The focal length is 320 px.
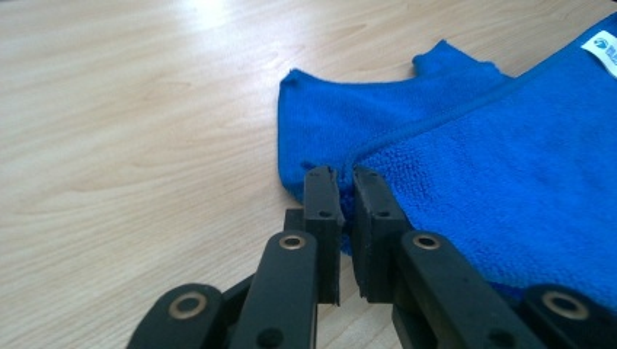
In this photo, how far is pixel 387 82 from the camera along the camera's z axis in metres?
0.227

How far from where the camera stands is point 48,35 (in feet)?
0.792

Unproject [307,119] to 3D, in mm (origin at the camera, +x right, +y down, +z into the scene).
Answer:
(-1, -35, 200)

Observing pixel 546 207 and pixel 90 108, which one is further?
pixel 90 108

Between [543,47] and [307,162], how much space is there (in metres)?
0.273

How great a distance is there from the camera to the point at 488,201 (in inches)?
6.39

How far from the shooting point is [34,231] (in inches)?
5.68

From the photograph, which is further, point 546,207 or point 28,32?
point 28,32

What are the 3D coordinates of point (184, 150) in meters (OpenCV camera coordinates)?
(-0.072, -0.014, 0.181)

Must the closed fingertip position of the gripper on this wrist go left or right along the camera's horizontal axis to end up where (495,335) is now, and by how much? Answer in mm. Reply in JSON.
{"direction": "right", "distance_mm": 19}

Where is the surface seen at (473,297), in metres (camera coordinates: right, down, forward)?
(0.029, 0.021, 0.054)

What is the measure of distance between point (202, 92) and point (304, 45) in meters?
0.097

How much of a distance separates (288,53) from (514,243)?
0.661 feet

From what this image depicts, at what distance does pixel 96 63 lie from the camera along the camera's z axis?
0.738 feet

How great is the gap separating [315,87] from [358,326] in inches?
5.95

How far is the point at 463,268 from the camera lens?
0.062 m

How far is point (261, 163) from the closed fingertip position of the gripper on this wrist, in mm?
77

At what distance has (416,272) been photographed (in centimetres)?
6.3

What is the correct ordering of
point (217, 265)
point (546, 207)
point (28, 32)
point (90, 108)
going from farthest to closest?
point (28, 32) → point (90, 108) → point (546, 207) → point (217, 265)

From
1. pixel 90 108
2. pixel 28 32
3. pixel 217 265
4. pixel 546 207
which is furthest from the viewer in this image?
pixel 28 32

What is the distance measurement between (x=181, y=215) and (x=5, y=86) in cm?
16.1

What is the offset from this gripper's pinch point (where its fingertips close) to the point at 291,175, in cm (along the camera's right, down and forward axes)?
(-1.9, -0.7, 5.6)

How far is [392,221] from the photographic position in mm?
78

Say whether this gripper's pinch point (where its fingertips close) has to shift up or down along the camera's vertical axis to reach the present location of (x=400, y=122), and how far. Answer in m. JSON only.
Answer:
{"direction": "up", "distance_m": 0.041}

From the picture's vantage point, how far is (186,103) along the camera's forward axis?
206 millimetres

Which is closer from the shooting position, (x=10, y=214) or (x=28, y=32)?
(x=10, y=214)

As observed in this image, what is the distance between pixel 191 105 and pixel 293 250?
16.6cm
